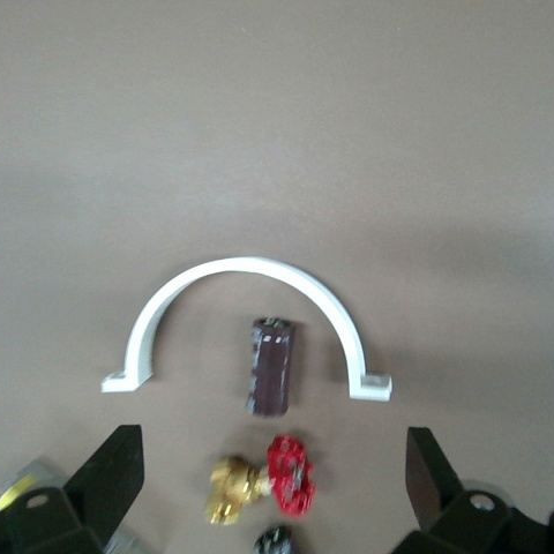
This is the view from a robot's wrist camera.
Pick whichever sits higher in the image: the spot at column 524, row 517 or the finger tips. the finger tips
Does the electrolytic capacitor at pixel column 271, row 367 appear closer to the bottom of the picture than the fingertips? no
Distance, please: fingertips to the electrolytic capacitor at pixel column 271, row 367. 5.1 inches
